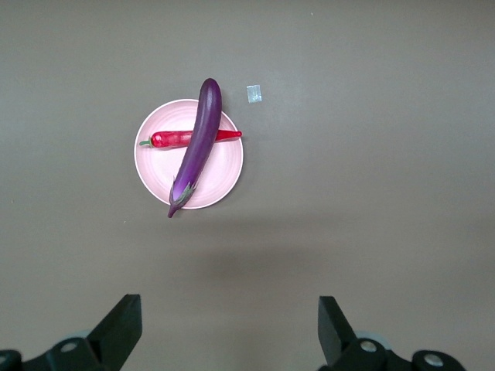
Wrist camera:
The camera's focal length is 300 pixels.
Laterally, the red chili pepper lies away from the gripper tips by fourteen centimetres to the left.
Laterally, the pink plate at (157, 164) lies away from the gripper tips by sixteen centimetres to the left.
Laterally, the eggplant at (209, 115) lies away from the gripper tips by six centimetres to the left.
